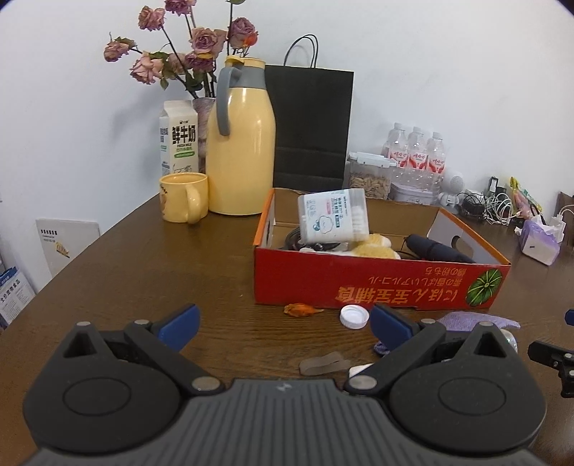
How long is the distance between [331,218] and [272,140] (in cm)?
26.7

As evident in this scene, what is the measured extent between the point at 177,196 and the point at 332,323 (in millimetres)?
345

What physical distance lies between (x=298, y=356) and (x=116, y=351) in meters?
0.18

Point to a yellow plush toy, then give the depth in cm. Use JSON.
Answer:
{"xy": [373, 247], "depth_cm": 30.4}

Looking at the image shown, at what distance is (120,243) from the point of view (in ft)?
1.27

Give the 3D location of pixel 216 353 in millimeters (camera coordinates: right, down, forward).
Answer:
(-63, 103, 221)

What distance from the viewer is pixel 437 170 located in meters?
0.67

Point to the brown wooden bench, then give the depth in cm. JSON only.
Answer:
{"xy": [143, 287], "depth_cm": 29.5}

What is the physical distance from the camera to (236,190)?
19.71 inches

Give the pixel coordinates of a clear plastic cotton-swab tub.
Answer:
(333, 214)

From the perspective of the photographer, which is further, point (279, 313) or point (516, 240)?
point (516, 240)

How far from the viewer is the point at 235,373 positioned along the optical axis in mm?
203

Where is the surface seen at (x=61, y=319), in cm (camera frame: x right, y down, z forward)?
(-25.7, 9.2, 21.7)

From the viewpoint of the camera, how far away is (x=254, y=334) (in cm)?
24.8

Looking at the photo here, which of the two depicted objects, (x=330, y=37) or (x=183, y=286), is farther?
(x=330, y=37)

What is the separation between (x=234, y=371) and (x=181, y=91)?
73.9 centimetres

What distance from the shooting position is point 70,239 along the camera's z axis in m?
0.84

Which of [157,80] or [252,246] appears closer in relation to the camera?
[252,246]

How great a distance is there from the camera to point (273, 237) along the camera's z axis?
1.458 ft

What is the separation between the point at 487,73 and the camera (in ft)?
1.85
